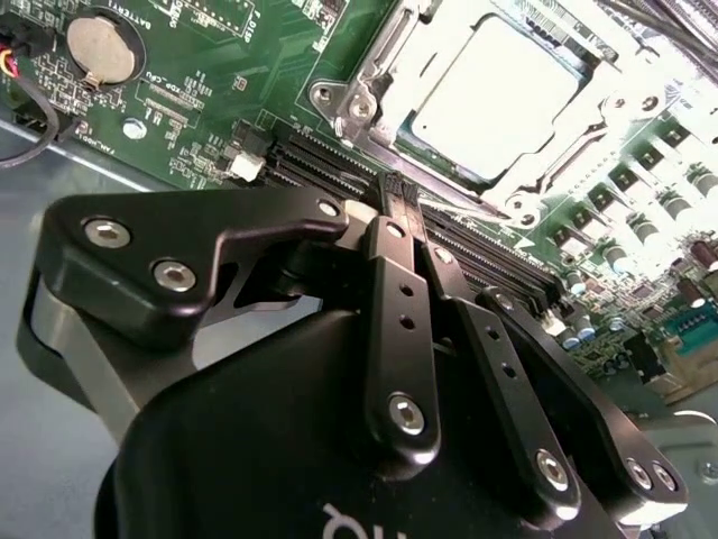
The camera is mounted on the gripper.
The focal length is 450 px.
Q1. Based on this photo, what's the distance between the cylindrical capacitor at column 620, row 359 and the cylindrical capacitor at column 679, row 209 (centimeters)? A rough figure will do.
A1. 10 centimetres

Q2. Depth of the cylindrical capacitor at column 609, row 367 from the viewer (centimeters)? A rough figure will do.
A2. 24 centimetres

